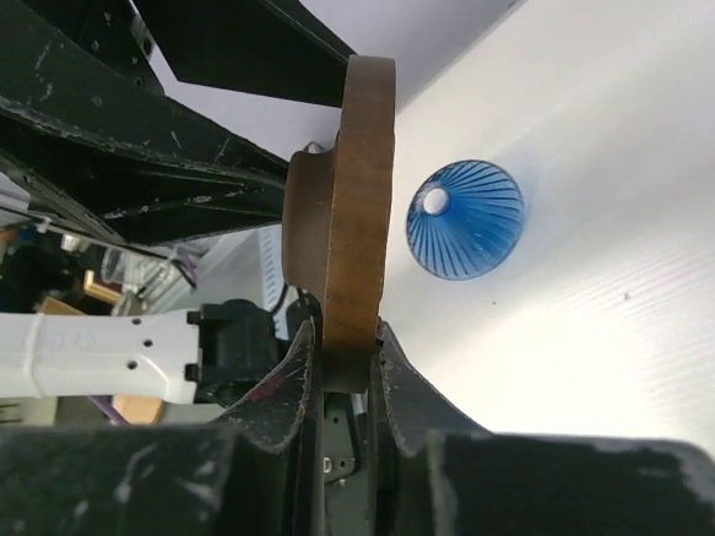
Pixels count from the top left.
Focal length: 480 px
What depth would a depth sensor at the camera report for the surface at column 91, row 111? Answer in m. Leave out the unit. 0.100
The surface at column 140, row 191 is how far from the surface at column 667, row 404? Answer in m. Leave out the unit. 0.297
Report the depth value at the surface at column 140, row 191. Answer in m. Leave out the unit. 0.140
What's the camera depth reading for the surface at column 518, row 158? Answer in m. Leave out the unit. 0.396
I want to know how far the surface at column 709, row 315 is from the camera. Answer in m. Leave out the unit. 0.271
Is the surface at column 356, row 363 farther from the camera than the surface at column 667, row 404? No
How far apart, point to point, are the surface at column 709, row 315 and the surface at column 356, row 363? Answer in m. Leave out the unit. 0.260
From where this photo was taken, how far away is the surface at column 509, row 268? Answer in m. Leave out the unit. 0.374
